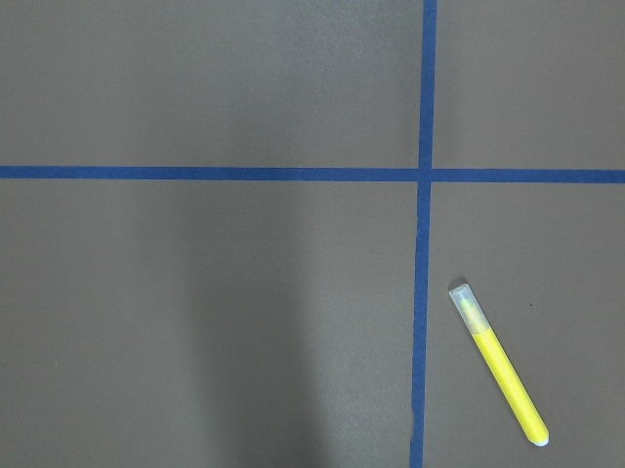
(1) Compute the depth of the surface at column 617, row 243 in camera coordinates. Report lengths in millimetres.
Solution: Approx. 335 millimetres.
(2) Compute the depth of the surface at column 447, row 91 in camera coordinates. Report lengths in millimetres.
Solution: Approx. 335 millimetres.
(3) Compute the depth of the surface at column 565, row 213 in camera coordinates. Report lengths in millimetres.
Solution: Approx. 336 millimetres.
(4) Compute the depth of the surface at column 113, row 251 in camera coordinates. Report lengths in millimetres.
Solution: Approx. 359 millimetres.
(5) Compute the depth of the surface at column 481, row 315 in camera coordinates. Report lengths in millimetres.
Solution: Approx. 341 millimetres.
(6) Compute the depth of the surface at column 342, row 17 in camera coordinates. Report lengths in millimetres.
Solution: Approx. 337 millimetres.
